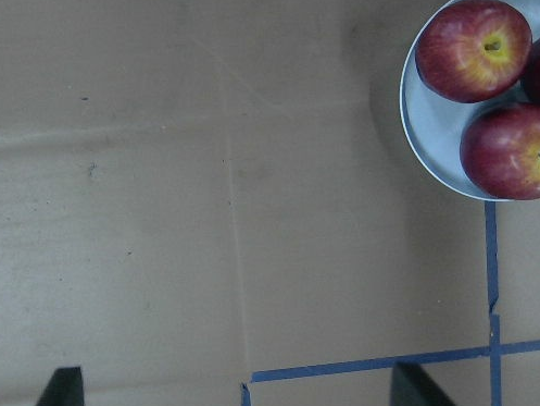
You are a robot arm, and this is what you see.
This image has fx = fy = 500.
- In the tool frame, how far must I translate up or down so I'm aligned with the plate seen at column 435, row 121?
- It's 3.8 inches up.
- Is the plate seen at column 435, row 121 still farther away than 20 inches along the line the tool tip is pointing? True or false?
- False.
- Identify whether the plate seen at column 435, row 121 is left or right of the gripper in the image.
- The plate seen at column 435, row 121? right.
